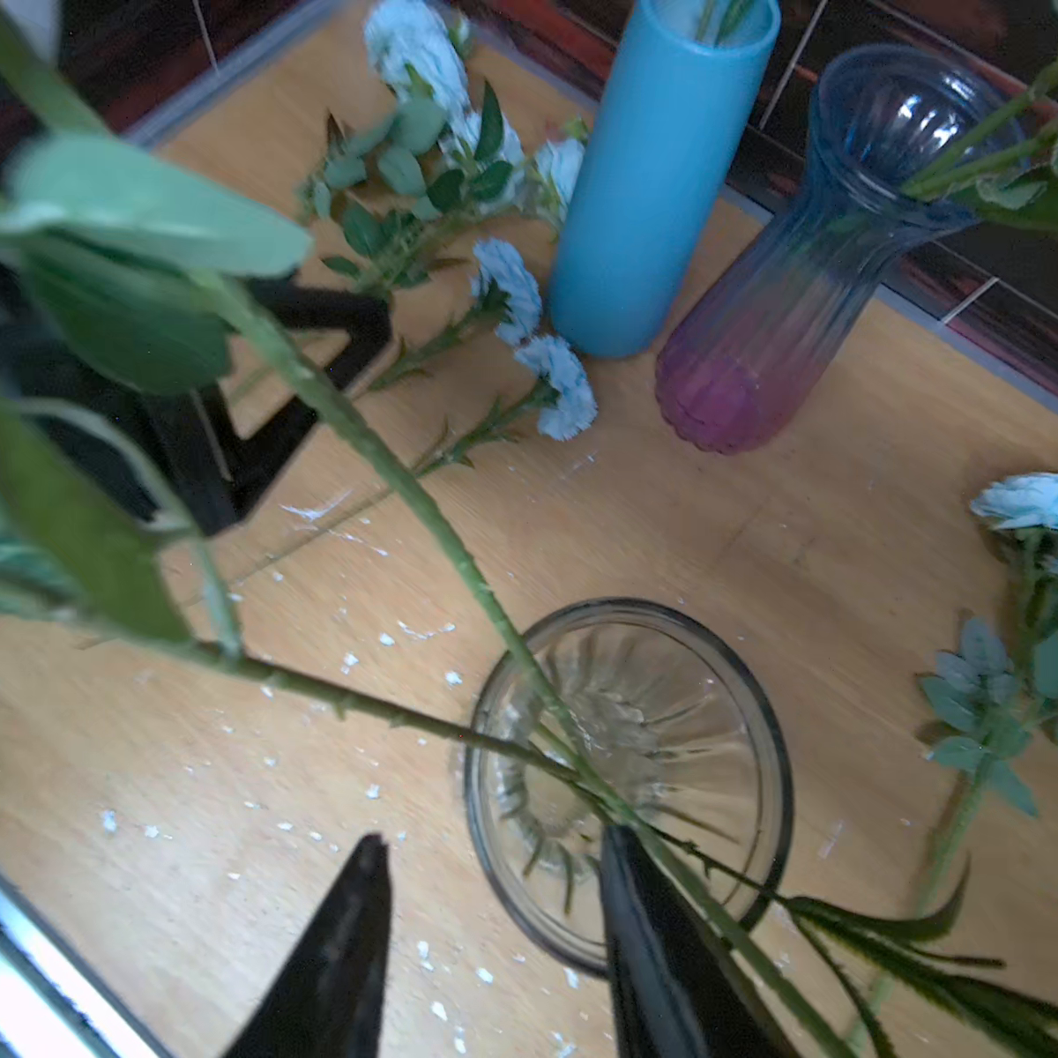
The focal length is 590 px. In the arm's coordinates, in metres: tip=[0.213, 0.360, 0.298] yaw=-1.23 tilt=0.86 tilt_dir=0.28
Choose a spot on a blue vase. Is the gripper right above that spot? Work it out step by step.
Blue vase: at (680, 85)
Spot straight below the gripper: (448, 805)
Gap right in the image: about 0.104 m
Gap up in the image: about 0.322 m
Image right, in the arm's axes = (cos(yaw), sin(yaw)) = (cos(-1.23), sin(-1.23)) = (0.334, -0.942)
Image up, in the arm's axes = (-sin(yaw), cos(yaw)) = (0.942, 0.334)
Move = gap right * image right + gap up * image up = 0.104 * (0.334, -0.942) + 0.322 * (0.942, 0.334) = (0.338, 0.010) m
Goal = tip + move = (0.213, 0.360) + (0.338, 0.010) = (0.551, 0.370) m
Length of the move = sqrt(0.338^2 + 0.010^2) = 0.338 m
Lined up (within 0.02 m)? 0.338 >= 0.02, so no
